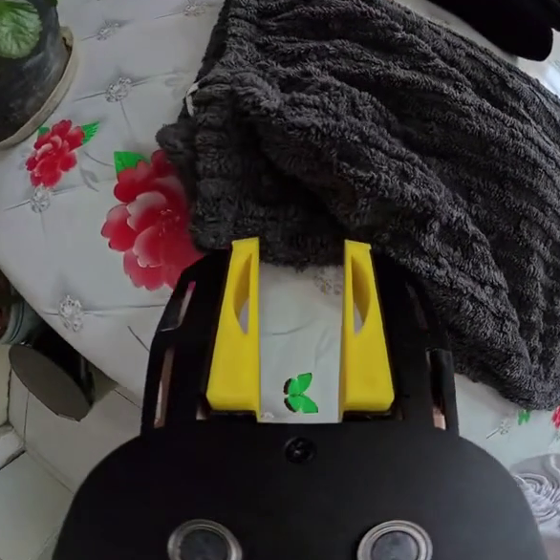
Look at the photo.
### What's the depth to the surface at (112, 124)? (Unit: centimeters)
About 20.4 cm from the camera.

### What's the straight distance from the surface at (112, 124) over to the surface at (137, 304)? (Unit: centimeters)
Around 17.1 cm, point to point.

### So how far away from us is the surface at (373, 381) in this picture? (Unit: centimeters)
Depth: 6.8 cm.

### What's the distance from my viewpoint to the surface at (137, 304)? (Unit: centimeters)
Around 20.1 cm.

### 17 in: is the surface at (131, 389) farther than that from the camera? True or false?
False.

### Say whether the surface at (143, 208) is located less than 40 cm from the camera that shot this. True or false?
True.

